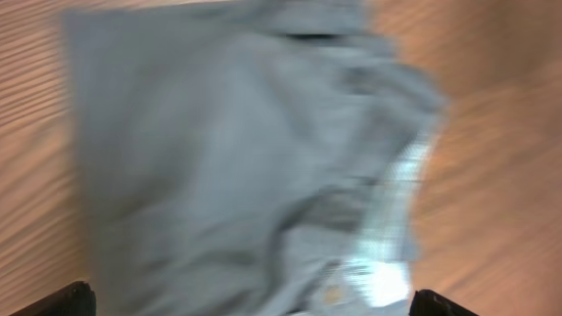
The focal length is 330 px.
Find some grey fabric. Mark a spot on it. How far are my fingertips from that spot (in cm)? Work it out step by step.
Where the fingertips would meet: at (251, 301), depth ≈ 9.5 cm
Grey fabric: at (254, 109), depth ≈ 27.0 cm
Ahead = object depth − fingertip depth = 27.0 − 9.5 = 17.5 cm
Right of the fingertips ≈ 0.1 cm
Down from the fingertips ≈ -9.4 cm
Total distance = √(ahead² + right² + down²) = √(17.5² + 0.1² + (-9.4)²) = 19.9 cm
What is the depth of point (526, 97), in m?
0.319
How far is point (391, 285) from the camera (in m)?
0.324
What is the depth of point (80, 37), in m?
0.236
